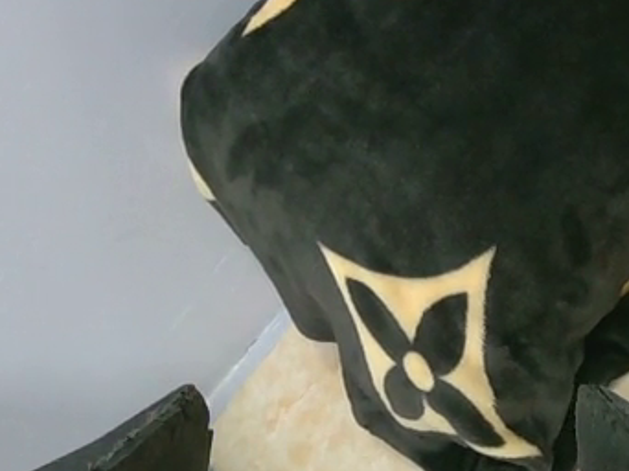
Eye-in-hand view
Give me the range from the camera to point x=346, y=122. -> 40.1cm
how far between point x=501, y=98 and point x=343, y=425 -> 32.1cm
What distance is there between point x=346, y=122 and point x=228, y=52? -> 12.3cm
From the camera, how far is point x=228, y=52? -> 48.4cm
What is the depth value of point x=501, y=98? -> 36.0cm
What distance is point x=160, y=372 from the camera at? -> 67.9cm
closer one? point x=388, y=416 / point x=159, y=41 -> point x=388, y=416
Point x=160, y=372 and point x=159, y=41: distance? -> 30.1cm
